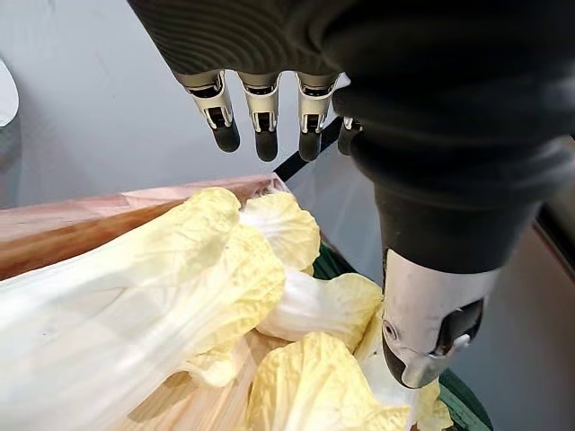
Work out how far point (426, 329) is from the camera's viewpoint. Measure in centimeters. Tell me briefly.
7.9 cm.
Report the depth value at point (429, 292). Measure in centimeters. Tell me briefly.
About 7.2 cm.
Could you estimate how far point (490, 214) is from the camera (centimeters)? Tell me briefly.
Roughly 5.8 cm from the viewpoint.
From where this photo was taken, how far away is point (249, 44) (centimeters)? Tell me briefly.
About 7.2 cm.
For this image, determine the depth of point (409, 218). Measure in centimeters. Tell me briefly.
Point (409, 218) sits about 6.5 cm away.
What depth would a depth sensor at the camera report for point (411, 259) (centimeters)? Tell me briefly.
Around 7.1 cm.
